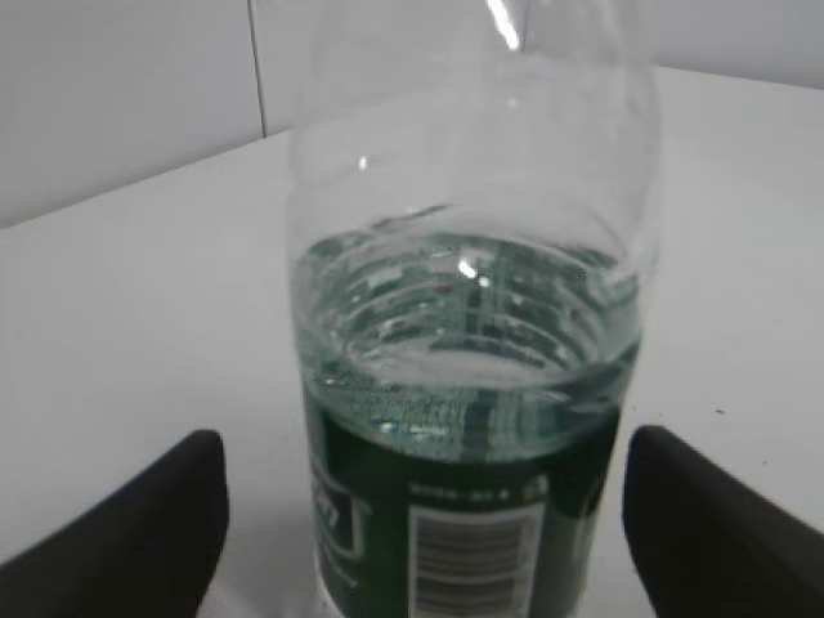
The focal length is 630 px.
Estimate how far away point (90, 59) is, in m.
0.33
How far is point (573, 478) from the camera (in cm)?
10.1
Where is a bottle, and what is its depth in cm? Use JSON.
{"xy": [473, 205], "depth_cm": 36.4}
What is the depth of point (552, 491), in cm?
9.8
